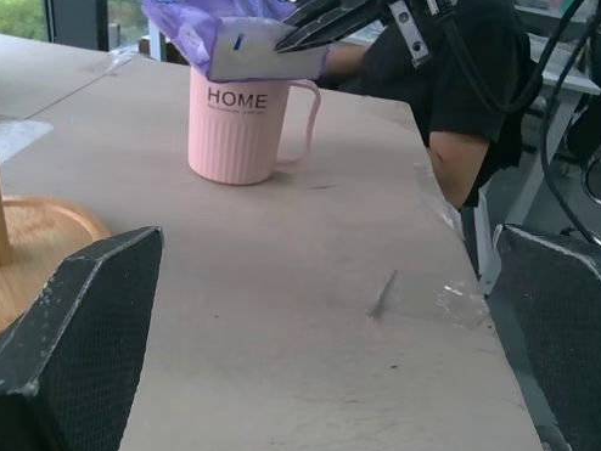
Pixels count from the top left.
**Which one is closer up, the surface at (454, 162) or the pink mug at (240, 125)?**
the pink mug at (240, 125)

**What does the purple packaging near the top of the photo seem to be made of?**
It seems to be made of thin, flexible plastic.

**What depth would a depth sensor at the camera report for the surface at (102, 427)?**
about 69 mm

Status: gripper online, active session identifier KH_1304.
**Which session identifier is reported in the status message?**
KH_1304

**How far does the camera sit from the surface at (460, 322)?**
about 288 mm

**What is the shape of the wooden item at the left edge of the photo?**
The wooden item appears to be round, with a curved rim.

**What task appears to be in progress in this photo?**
Handling a bag over a mug, possibly pouring

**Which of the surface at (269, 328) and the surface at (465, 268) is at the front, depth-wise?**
the surface at (269, 328)

